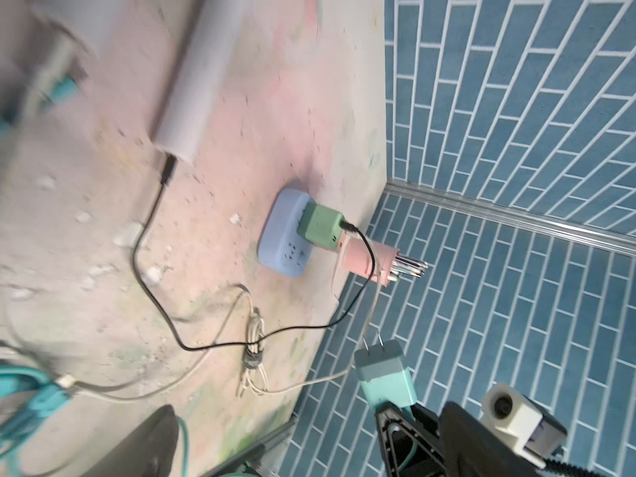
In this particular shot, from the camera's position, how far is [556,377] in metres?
0.612

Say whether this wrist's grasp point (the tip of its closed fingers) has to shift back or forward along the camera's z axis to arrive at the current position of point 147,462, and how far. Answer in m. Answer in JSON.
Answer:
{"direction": "back", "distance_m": 0.023}

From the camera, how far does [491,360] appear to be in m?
0.652

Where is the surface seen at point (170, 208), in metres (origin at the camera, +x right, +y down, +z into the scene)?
(-0.111, -0.021, 0.197)

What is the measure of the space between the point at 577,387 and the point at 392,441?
661 mm

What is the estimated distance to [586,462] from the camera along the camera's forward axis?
1.809 feet

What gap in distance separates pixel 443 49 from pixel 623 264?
25.45 inches

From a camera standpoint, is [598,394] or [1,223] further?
[598,394]

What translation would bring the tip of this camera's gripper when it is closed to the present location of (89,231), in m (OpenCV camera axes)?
(-0.132, -0.060, 0.061)

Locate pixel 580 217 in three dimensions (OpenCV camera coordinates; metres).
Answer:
(0.620, -0.045, 0.666)

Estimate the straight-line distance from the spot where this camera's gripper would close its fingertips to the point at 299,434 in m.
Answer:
0.755

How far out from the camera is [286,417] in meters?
0.639

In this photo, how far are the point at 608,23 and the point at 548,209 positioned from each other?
16.47 inches

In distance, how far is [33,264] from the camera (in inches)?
5.26

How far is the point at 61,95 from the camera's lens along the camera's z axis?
0.128 metres

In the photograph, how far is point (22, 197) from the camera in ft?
0.406

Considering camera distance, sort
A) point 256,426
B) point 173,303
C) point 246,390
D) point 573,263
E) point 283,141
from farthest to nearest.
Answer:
point 573,263 → point 256,426 → point 246,390 → point 283,141 → point 173,303

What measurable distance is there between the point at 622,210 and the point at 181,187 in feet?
2.787

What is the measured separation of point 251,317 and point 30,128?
0.886ft

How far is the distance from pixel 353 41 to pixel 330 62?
0.066 meters

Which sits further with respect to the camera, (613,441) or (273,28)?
(613,441)

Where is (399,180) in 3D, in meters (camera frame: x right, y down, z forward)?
(0.247, -0.161, 0.843)

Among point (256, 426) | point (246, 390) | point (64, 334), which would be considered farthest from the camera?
point (256, 426)

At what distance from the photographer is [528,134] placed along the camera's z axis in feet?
1.772

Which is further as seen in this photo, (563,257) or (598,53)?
(563,257)

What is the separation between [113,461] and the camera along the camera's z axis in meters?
0.062

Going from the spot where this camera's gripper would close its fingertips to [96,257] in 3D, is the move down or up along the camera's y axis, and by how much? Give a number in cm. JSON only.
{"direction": "up", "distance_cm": 4.5}
